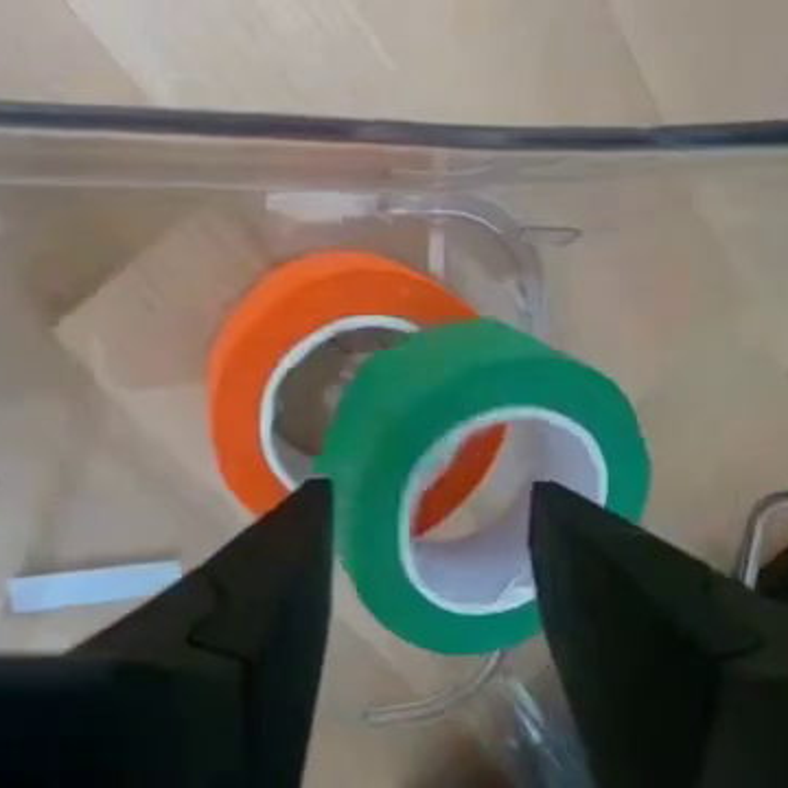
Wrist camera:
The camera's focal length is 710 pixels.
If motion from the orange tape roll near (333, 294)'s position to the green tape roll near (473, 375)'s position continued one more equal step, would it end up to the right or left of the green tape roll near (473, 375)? Right
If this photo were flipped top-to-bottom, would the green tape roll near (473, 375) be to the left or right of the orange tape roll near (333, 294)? Right
